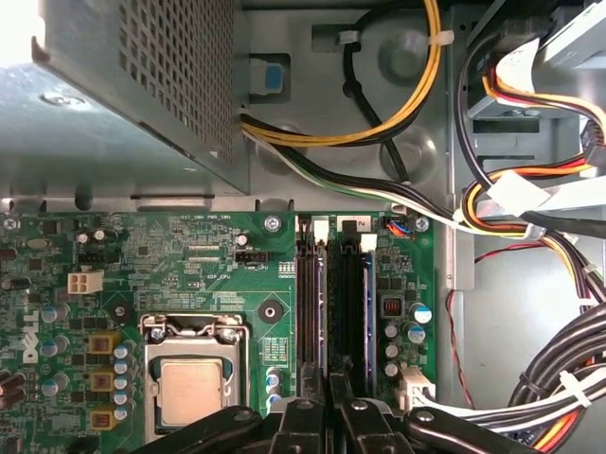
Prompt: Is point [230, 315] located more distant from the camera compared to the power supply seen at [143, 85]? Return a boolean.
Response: true

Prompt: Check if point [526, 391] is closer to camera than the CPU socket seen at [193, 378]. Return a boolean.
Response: true

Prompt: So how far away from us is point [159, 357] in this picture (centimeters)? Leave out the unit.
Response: 18.0

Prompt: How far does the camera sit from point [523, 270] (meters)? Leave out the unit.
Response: 0.195

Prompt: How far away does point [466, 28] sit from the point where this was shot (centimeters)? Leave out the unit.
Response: 18.7

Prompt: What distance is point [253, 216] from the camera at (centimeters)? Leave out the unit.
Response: 18.6

